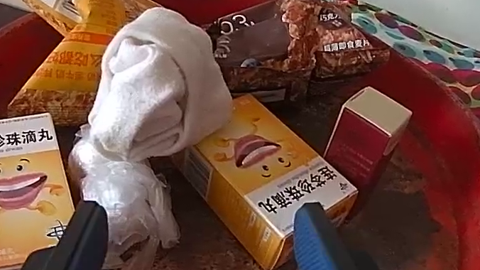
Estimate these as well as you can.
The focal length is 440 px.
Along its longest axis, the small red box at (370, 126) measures 1.7 inches.
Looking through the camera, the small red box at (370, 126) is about 7.5 inches away.
